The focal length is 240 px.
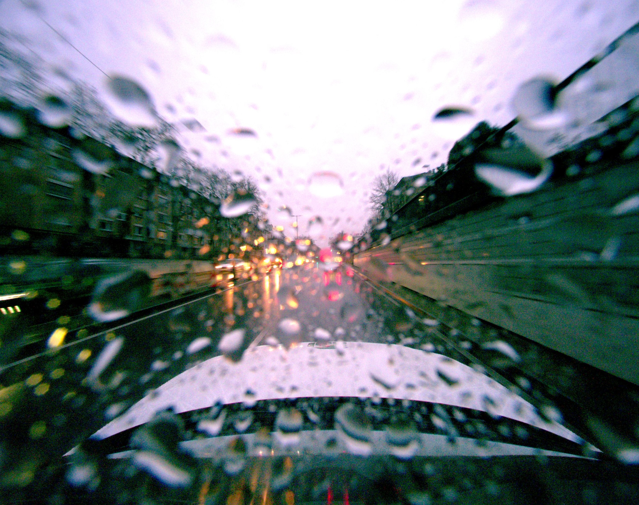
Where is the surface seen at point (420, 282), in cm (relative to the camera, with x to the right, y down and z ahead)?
(303, 98, 747)

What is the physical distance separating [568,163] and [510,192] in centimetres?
81

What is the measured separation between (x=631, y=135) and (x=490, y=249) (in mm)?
2330

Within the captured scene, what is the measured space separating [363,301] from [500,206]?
463cm

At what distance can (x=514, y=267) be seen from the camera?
375 cm

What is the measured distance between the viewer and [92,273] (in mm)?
7326

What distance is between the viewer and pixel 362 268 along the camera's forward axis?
20.7 meters

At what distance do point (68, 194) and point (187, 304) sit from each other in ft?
97.1

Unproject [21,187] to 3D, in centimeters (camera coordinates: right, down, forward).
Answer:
(-2867, -597, 2265)

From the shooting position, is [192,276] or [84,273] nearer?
[84,273]

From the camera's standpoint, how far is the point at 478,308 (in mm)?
4551

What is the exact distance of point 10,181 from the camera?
74.6 ft

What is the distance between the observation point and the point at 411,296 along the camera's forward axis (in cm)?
766

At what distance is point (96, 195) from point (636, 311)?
40570 millimetres

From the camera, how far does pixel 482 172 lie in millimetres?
4784

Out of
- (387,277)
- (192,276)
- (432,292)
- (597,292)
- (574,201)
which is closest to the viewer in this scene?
(597,292)

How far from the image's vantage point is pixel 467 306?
4.93m

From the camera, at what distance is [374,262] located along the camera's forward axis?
50.9ft

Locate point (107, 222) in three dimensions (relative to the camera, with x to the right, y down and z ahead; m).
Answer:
(-27.03, -3.50, 29.91)

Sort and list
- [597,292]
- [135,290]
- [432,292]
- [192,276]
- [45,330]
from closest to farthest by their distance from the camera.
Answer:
[597,292], [45,330], [432,292], [135,290], [192,276]

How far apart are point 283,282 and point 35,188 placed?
25.1 metres

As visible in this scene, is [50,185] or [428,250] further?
[50,185]

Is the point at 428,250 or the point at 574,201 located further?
the point at 428,250
